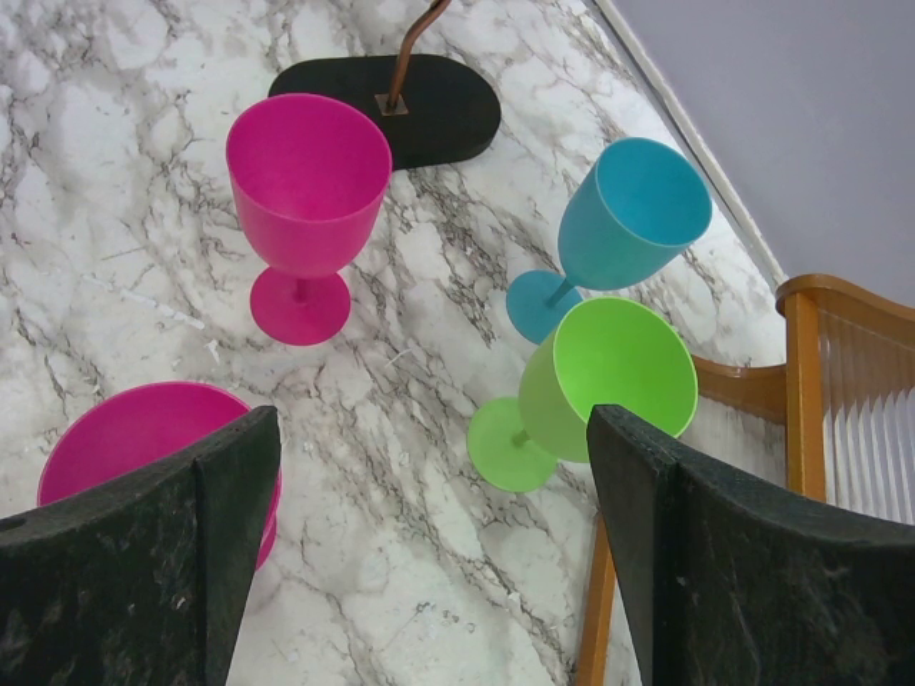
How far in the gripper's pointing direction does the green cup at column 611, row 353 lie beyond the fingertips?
5.1 in
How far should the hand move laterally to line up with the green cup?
right: 3.9 in
